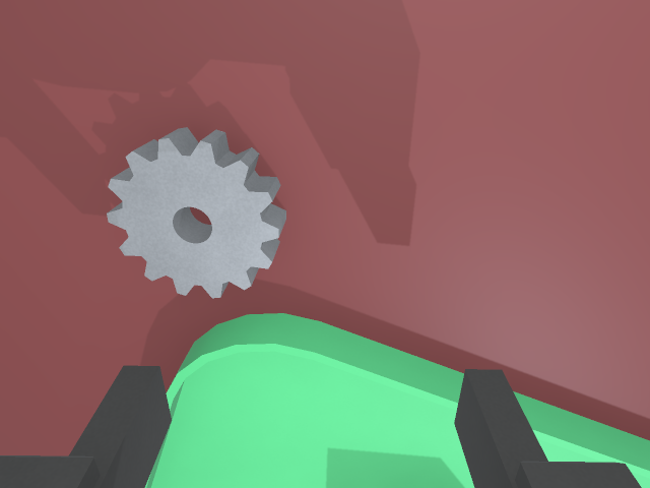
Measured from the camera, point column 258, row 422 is 7 inches away.
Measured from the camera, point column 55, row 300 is 6 inches away.
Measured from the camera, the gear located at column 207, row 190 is 5 inches away.
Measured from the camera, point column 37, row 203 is 5 inches away.
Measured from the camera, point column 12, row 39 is 5 inches away.
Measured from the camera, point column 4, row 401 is 7 inches away.
